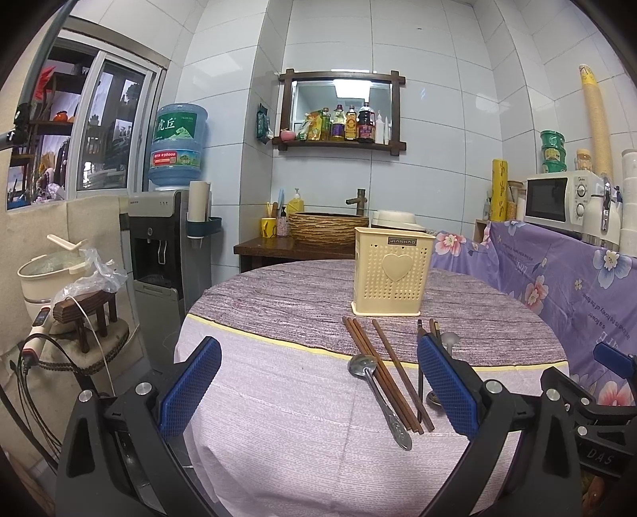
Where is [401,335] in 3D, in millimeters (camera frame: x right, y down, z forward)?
(134, 112, 372)

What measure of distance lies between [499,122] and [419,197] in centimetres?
85.8

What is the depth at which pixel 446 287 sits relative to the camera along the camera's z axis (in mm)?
598

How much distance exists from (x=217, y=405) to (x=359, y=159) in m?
1.391

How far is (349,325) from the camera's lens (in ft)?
1.279

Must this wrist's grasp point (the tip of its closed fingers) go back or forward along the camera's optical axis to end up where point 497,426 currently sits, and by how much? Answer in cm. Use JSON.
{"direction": "back", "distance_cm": 8.7}

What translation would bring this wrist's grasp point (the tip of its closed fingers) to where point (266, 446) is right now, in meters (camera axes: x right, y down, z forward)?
(-0.046, 0.123, 0.038)

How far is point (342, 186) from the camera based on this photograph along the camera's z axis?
1.370 m

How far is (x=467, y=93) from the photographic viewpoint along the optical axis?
1064 mm

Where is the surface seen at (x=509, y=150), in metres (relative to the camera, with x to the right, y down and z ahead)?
(1.184, -0.728, 1.047)

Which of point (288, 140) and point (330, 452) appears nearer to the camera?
point (330, 452)

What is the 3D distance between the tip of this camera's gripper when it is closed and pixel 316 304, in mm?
352

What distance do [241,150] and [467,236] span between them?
136.7 centimetres

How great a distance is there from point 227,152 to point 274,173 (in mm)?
426

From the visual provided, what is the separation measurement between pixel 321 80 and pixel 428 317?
1.505 meters

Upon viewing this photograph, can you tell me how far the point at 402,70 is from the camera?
110.8 centimetres

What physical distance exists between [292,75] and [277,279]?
1.376m

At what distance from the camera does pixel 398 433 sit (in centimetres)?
18.4

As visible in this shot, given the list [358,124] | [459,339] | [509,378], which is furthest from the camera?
[358,124]

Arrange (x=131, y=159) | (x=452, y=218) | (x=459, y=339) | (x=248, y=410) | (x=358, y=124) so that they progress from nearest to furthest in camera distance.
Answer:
(x=248, y=410), (x=459, y=339), (x=131, y=159), (x=358, y=124), (x=452, y=218)

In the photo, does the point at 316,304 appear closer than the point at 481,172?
Yes

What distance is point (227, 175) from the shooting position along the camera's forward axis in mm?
1044

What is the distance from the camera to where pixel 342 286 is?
594 mm

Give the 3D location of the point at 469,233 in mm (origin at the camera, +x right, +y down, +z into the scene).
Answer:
(940, -208, 1308)

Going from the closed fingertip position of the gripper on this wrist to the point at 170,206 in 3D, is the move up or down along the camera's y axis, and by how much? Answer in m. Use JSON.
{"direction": "up", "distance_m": 0.273}

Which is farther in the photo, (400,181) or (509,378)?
(400,181)

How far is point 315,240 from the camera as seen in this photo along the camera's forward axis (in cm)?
104.2
